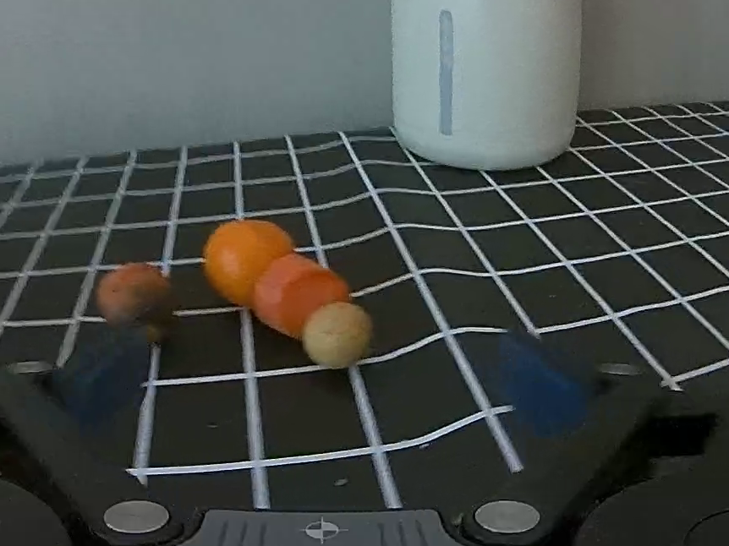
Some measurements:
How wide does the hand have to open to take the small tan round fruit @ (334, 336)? I'd say 2.4 centimeters.
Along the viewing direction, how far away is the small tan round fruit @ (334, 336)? Somewhere near 21.7 centimeters.
